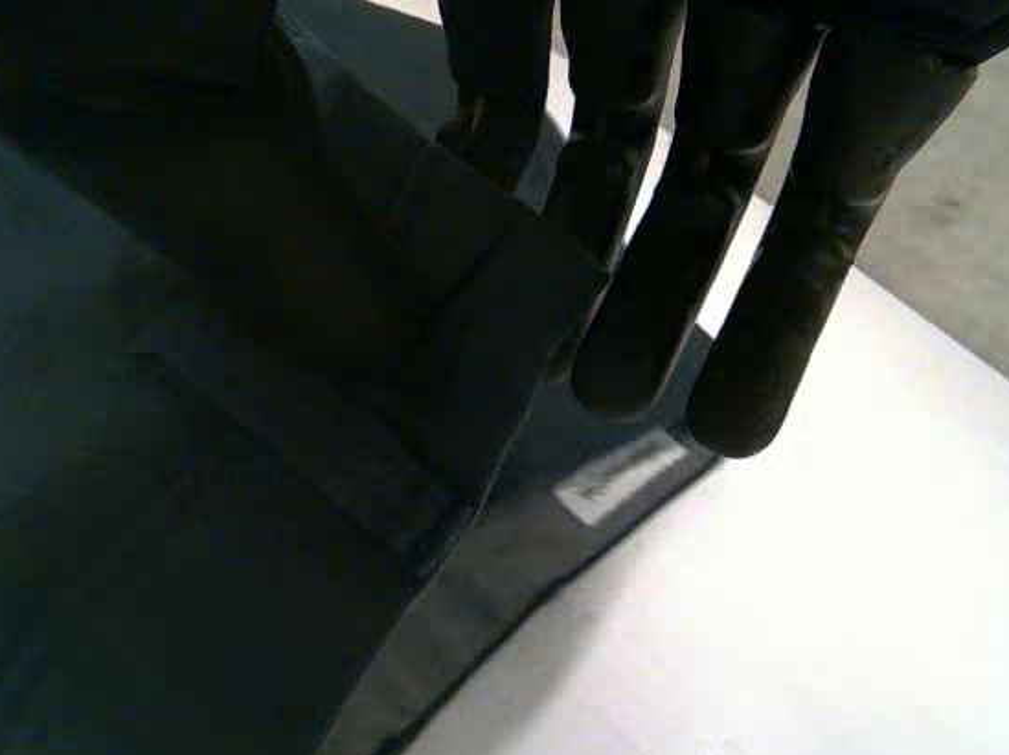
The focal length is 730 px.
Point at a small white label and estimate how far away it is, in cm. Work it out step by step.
Location: (614, 478)
Edge pixels: (609, 456), (637, 493)
Size in pixels = √((637 − 609)² + (493 − 456)²) = 46 px
Real size ≈ 1.6 cm
Depth = focal length × real size ÷ size in pixels = 730 × 1.6 ÷ 46 = 25.4 cm
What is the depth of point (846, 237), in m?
0.110
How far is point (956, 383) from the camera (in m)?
0.503
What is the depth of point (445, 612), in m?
0.182
